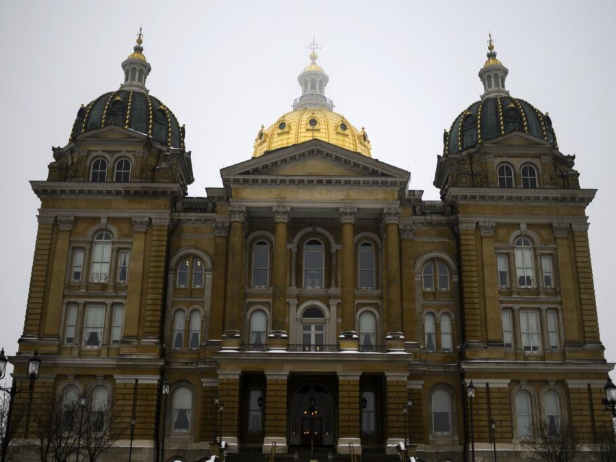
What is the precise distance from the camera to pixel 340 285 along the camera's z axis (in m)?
51.3

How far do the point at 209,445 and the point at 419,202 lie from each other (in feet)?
68.7

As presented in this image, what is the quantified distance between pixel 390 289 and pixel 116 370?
1760 centimetres

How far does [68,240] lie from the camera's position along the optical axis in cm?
5106

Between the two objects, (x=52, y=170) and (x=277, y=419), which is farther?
(x=52, y=170)

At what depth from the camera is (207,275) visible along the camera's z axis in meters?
52.0

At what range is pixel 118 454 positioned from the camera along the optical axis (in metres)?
46.0

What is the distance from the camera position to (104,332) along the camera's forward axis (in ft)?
163

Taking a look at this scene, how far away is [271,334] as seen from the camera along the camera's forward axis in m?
46.7

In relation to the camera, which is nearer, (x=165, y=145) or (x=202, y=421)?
(x=202, y=421)

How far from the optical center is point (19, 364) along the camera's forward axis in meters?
47.6

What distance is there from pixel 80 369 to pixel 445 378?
2269cm

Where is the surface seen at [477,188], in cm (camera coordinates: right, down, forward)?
(1113, -279, 5142)

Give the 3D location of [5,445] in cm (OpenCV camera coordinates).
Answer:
(-1161, 826, 3036)

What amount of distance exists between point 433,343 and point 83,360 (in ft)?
72.3

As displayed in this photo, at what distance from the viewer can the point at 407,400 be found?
47.1 metres

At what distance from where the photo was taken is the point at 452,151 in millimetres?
58182

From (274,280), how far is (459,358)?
1277 cm

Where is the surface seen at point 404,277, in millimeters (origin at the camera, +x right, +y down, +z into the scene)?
(6285, 3020, 50845)

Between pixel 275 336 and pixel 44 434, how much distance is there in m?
13.7

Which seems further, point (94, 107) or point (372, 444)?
point (94, 107)
